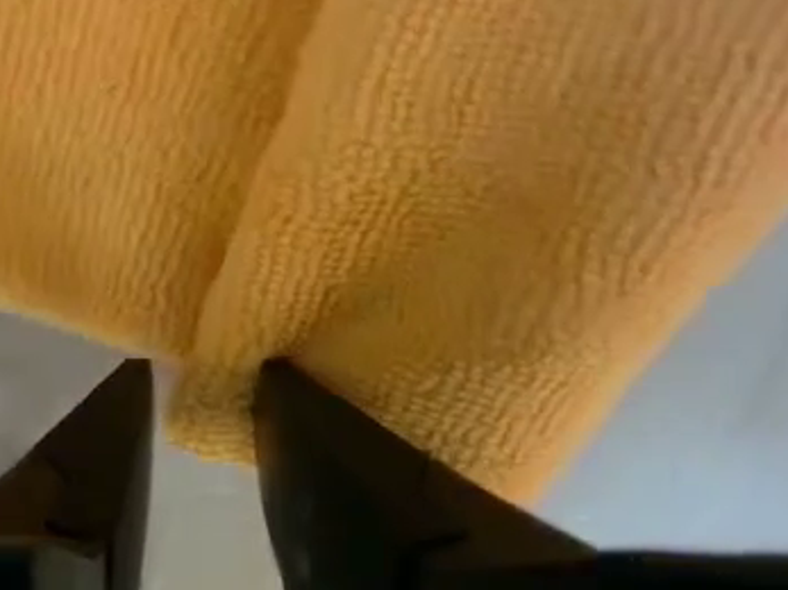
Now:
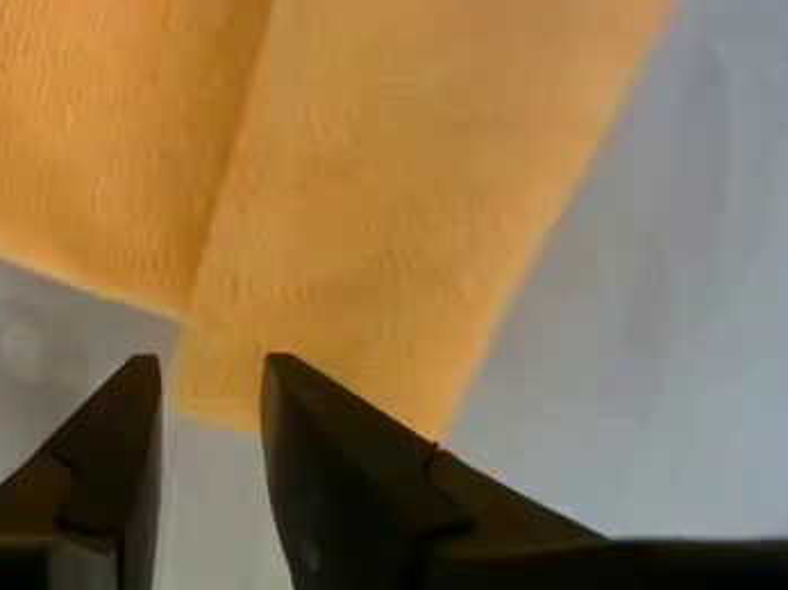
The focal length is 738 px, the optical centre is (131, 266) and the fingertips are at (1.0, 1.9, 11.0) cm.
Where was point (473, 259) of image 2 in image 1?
[603, 317]
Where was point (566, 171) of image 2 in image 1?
[759, 222]
